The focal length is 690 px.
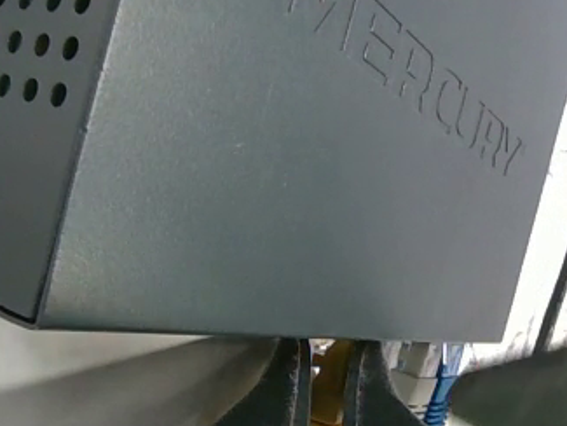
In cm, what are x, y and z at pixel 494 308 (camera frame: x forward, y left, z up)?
(18.1, -5.8, -2.6)

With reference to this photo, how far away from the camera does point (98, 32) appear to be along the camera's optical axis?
0.241 ft

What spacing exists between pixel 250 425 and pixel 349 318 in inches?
1.31

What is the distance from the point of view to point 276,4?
0.300 ft

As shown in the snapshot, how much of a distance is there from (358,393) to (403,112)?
50mm

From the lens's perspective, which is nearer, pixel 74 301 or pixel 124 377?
pixel 74 301

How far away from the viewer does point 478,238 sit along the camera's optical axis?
163 millimetres

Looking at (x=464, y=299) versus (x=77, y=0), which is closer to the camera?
(x=77, y=0)

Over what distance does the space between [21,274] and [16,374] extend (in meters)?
0.033

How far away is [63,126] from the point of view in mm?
74

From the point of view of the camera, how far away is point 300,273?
106mm

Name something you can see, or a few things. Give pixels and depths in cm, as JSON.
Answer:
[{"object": "switch", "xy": [264, 88], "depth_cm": 9.2}]

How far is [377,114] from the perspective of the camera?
0.116 m

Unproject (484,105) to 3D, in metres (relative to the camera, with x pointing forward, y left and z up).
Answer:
(0.149, -0.044, 0.024)

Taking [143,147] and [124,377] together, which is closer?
[143,147]

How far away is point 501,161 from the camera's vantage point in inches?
6.46

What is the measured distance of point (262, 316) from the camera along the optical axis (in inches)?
3.95
